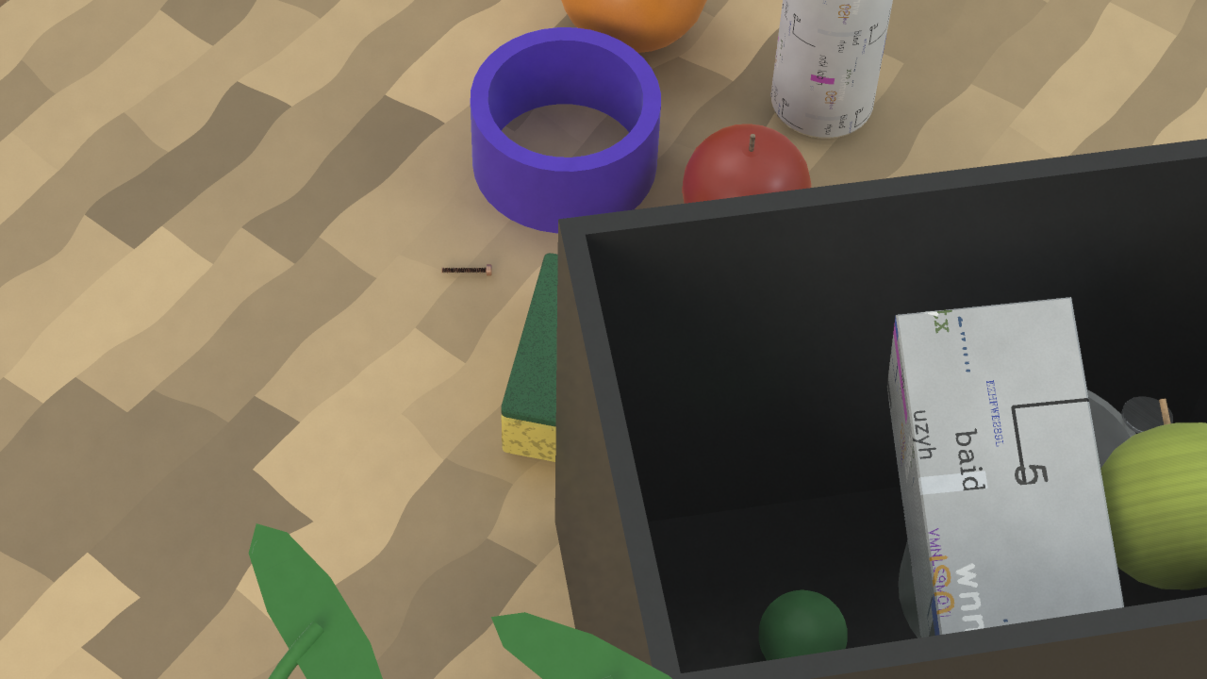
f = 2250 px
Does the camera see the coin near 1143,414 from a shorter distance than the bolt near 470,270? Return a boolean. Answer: true
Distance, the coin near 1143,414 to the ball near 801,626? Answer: 166 millimeters
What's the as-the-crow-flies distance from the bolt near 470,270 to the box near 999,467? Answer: 354 millimeters
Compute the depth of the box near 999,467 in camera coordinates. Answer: 818 millimeters
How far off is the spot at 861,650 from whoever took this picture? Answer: 736 millimeters
